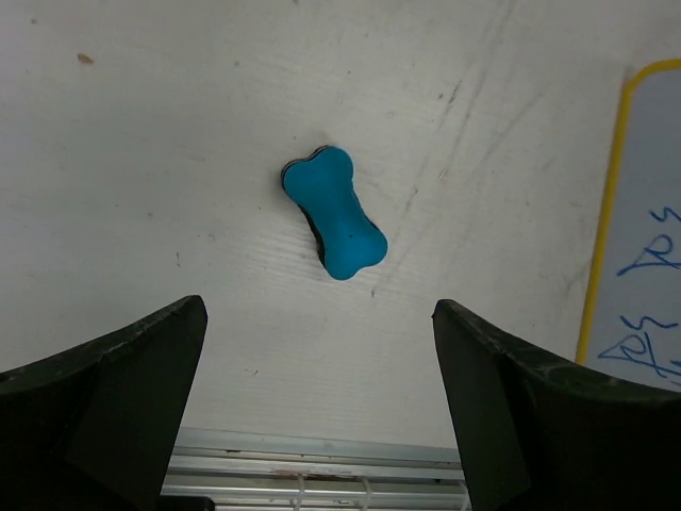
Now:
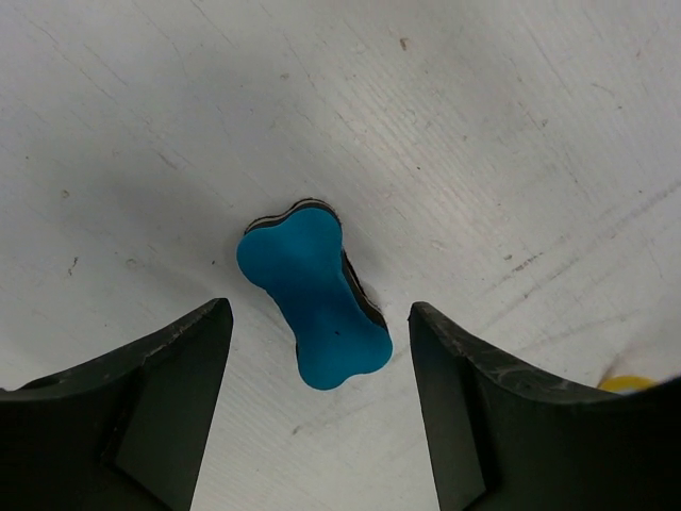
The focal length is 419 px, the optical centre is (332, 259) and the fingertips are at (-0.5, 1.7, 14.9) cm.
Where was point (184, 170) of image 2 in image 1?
[210, 158]
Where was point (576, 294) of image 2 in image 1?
[501, 95]
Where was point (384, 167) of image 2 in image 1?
[328, 84]
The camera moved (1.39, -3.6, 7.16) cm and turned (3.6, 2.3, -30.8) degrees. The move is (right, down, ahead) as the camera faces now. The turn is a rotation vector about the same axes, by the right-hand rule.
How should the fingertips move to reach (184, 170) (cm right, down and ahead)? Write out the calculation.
Match in image 1: (210, 158)
Lens distortion: small
Corrected for the turn = (210, 158) rotated by (-3.6, -2.3, 30.8) degrees = (257, 132)
Shift in x = 257 - 184 = 73 px
Pixels from centre = 257 - 332 = -75 px
Depth = (focal length * move right - pixels from centre * move ahead) / shift = (419 * 1.39 - (-75) * 7.16) / 73 = (582.41 - (-537)) / 73 = 1119.41 / 73 = 15.3 cm
Right of the camera = (x - centre x) * depth / focal length = (184 - 332) * 15.3 / 419 = -5.4 cm
Down from the camera = (y - centre y) * depth / focal length = (170 - 259) * 15.3 / 419 = -3.2 cm
From the fingertips = (right, down, depth) - fingertips = (-5.4, -3.2, 15.3) - (-0.5, 1.7, 14.9) = (-4.9, -4.9, 0.4) cm
Would closing now pinch that exact spot? no
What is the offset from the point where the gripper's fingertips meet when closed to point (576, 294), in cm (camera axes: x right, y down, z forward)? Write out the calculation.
Match in image 1: (501, 95)
Lens distortion: small
Corrected for the turn = (501, 95) rotated by (-3.6, -2.3, 30.8) degrees = (531, 227)
Shift in y = 227 - 294 = -67 px
Pixels from centre = 227 - 259 = -32 px
Depth = (focal length * move down - pixels from centre * move ahead) / shift = (419 * (-3.6) - (-32) * 7.16) / (-67) = (-1508.4 - (-229.12)) / (-67) = -1279.28 / (-67) = 19.1 cm
Right of the camera = (x - centre x) * depth / focal length = (576 - 332) * 19.1 / 419 = 11.1 cm
Down from the camera = (y - centre y) * depth / focal length = (294 - 259) * 19.1 / 419 = 1.6 cm
From the fingertips = (right, down, depth) - fingertips = (11.1, 1.6, 19.1) - (-0.5, 1.7, 14.9) = (11.6, -0.1, 4.2) cm
Would closing now pinch that exact spot? no
